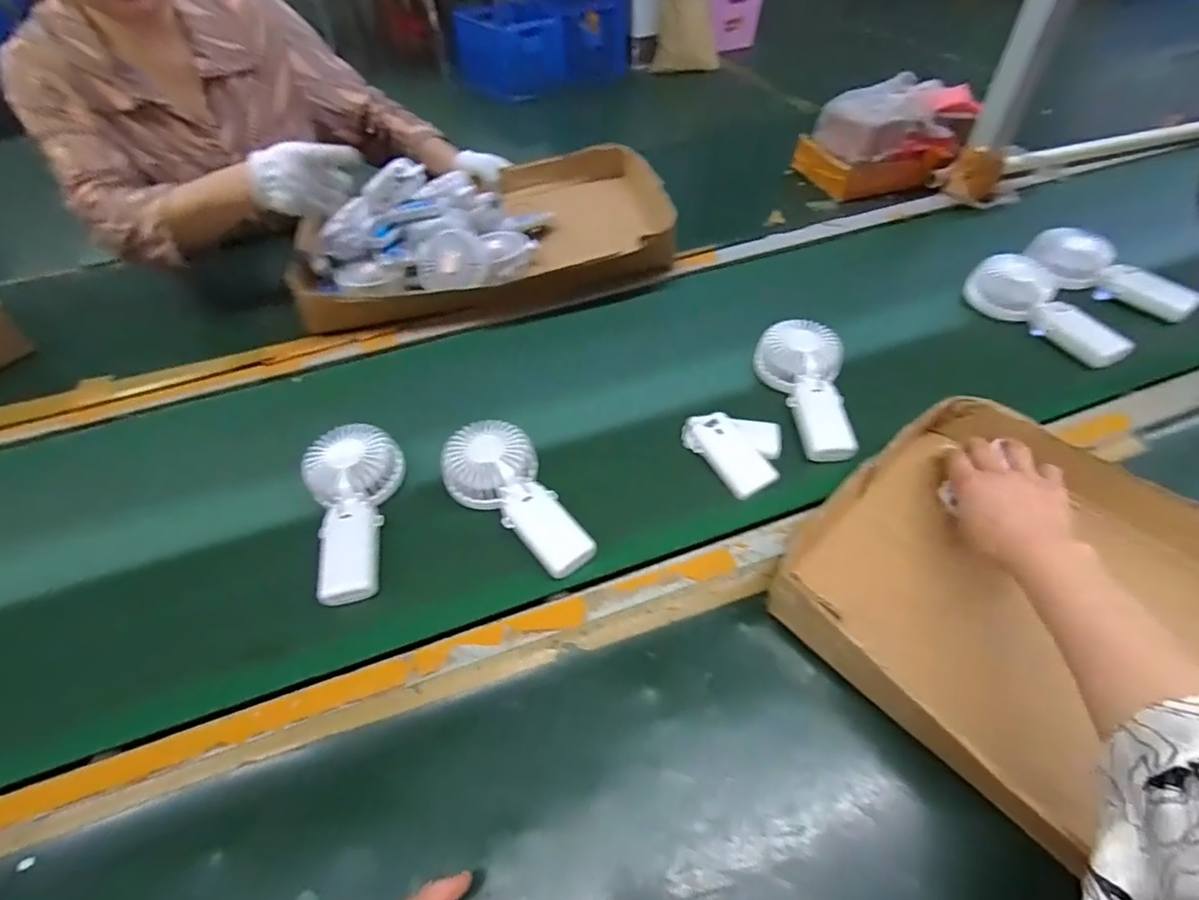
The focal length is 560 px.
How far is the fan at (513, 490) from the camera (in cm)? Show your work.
Endpoints: (465, 426), (561, 579)
Physical size: about 16.6 cm
Size in the image = sqrt((561 - 465)^2 + (579 - 426)^2) = 181 px
Depth = focal length * physical size / size in the image = 560 * 16.6 / 181 = 51.4 cm
